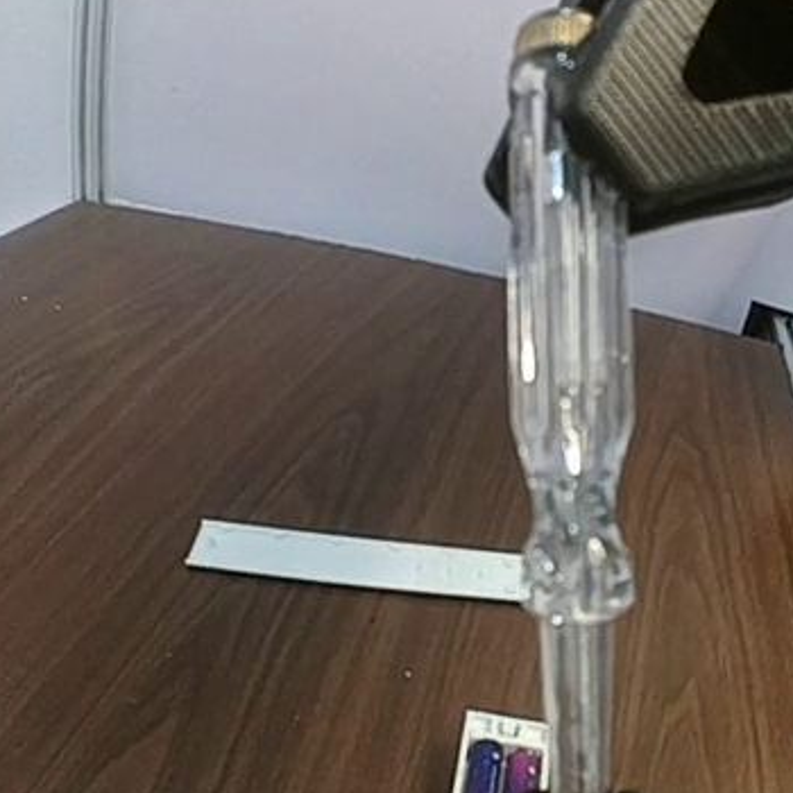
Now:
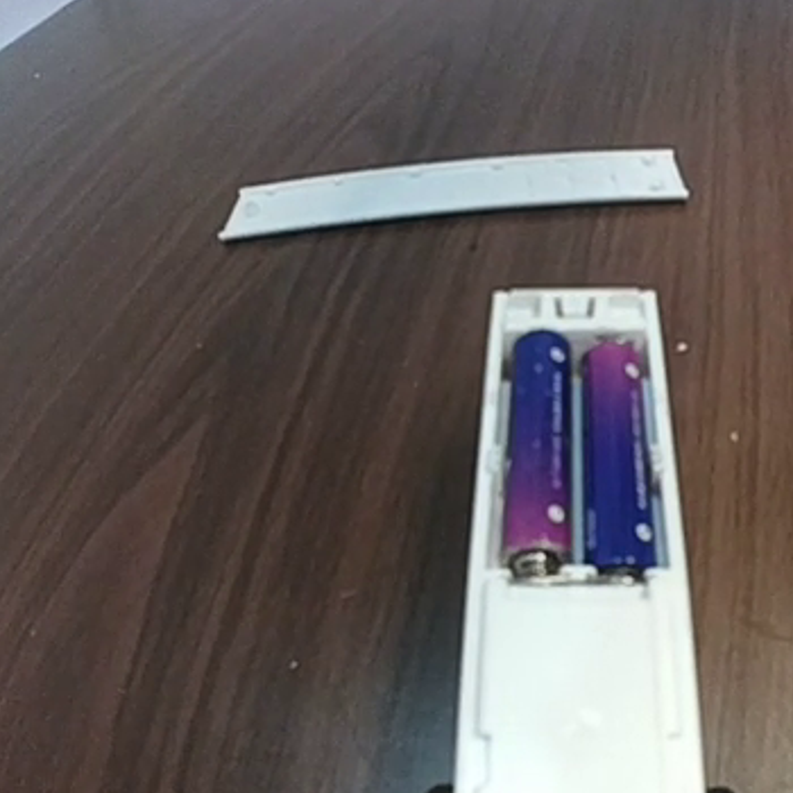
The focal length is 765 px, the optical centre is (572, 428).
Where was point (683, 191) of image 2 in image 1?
[527, 594]
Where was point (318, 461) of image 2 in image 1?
[256, 767]
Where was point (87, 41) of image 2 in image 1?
[71, 275]
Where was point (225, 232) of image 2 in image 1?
[189, 558]
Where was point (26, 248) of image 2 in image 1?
[21, 506]
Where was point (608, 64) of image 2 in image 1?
[496, 452]
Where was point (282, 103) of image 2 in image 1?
[237, 430]
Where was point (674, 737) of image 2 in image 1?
out of view
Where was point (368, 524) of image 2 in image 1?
out of view
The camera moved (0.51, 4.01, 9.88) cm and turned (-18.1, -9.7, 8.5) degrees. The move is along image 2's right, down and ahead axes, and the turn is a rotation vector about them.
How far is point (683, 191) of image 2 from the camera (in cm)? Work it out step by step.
Match in image 1: (527, 594)
Lens distortion: too large to triangulate
Estimated depth: about 23.0 cm
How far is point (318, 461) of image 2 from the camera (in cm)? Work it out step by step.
Match in image 1: (256, 767)
Lens distortion: too large to triangulate
Estimated depth: about 16.7 cm
